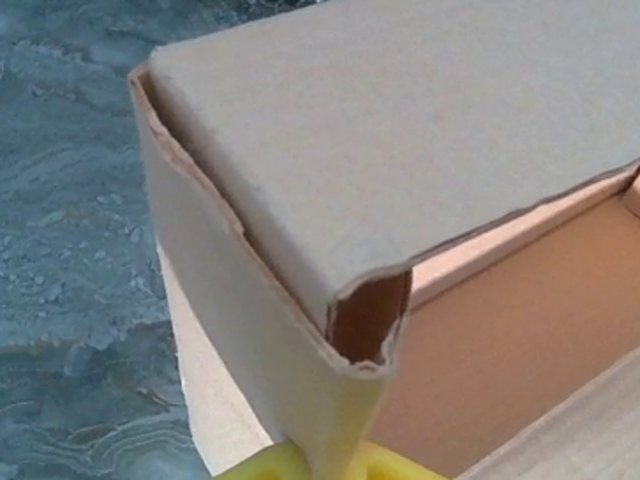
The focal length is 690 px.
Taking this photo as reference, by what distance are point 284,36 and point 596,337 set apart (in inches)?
5.60

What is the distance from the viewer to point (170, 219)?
0.090 metres

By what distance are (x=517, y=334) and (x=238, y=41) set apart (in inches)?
5.07

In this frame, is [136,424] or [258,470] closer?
[258,470]

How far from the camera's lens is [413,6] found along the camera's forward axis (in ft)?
0.285

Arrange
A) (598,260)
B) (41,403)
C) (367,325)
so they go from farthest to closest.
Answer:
(41,403) → (598,260) → (367,325)

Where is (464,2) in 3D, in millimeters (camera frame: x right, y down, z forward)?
(18, -30, 88)

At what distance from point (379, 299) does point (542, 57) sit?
1.50 inches

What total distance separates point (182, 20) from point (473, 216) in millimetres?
267

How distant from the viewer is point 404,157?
0.233 feet

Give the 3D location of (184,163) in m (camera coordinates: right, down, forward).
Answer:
(-0.015, -0.008, 0.076)

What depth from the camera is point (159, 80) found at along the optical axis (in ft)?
0.254

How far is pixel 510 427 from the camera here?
0.569ft

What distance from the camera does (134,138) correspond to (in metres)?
0.288

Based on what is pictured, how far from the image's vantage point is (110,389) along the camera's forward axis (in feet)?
0.876

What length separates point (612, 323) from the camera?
19.2cm

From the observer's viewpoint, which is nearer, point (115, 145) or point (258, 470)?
point (258, 470)

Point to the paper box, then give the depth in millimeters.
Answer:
[496,101], 77 millimeters
